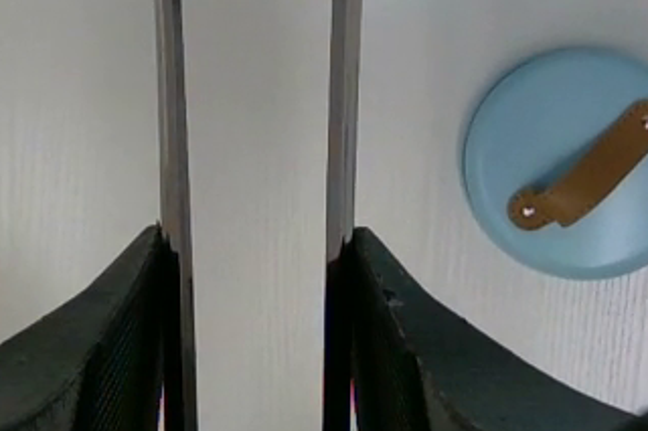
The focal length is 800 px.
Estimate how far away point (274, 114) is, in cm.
40.9
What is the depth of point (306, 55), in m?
0.406
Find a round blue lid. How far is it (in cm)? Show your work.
Pixel: (586, 160)
Edges: (586, 49), (586, 278)
Apparent size = 278 - 49 = 229 px
True size ≈ 10.6 cm
Depth = focal length × true size / apparent size = 800 × 10.6 / 229 = 37.0 cm
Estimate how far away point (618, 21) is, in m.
0.376
